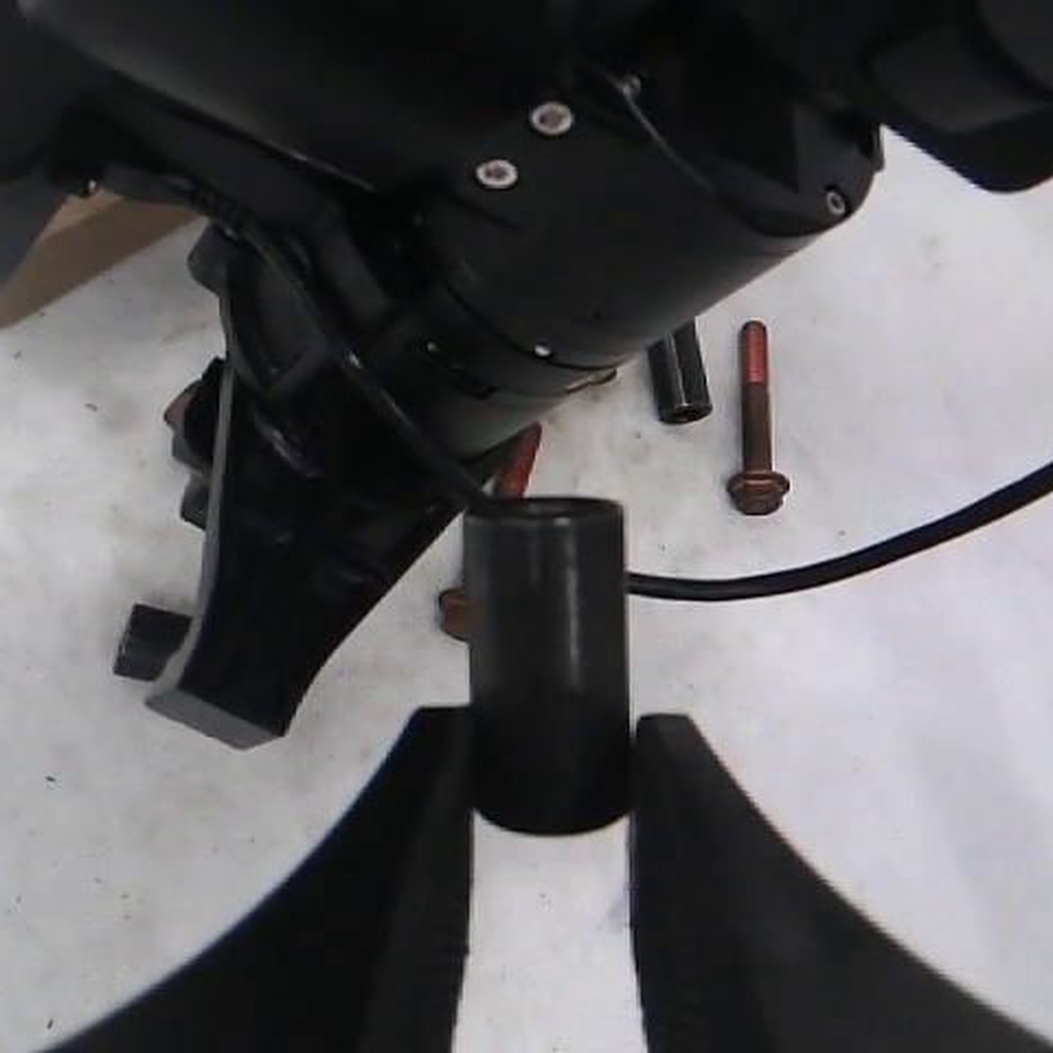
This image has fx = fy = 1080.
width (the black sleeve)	0.7in
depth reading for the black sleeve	4.5in
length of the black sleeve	1.4in
